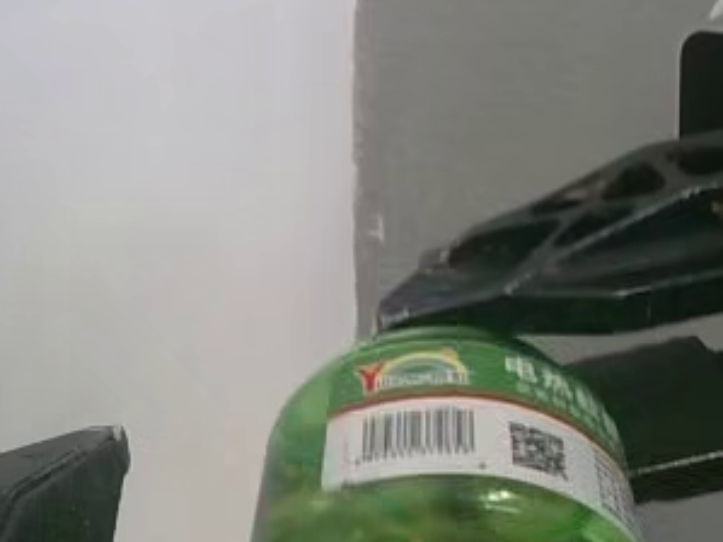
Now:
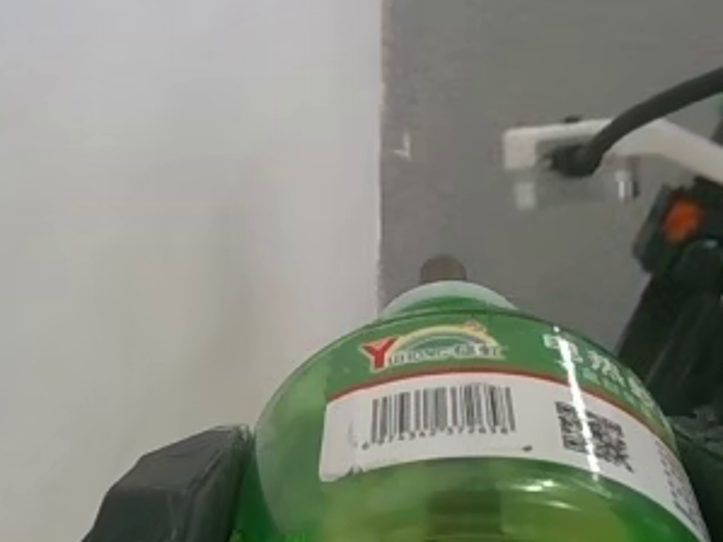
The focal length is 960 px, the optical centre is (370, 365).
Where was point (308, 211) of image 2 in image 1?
[275, 295]
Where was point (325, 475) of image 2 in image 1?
moved
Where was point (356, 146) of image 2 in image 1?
[327, 223]
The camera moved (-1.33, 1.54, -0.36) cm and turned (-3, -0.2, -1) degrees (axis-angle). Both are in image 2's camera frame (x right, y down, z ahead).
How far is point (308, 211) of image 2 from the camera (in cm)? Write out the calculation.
In image 1: (275, 295)
Lens distortion: small
Corrected for the turn = (275, 295) rotated by (3, 0.2, 1) degrees = (280, 243)
Disparity in y = 243 - 211 = 32 px
Pixels from centre = 243 - 365 = -122 px
Depth = (focal length * move down - pixels from centre * move ahead) / disparity = (960 * 1.54 - (-122) * (-0.36)) / 32 = (1478.4 - 43.92) / 32 = 1434.48 / 32 = 44.8 cm
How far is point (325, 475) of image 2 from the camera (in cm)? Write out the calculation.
In image 1: it moved, so can't triangulate
Depth by eye ≈ 7.7 cm
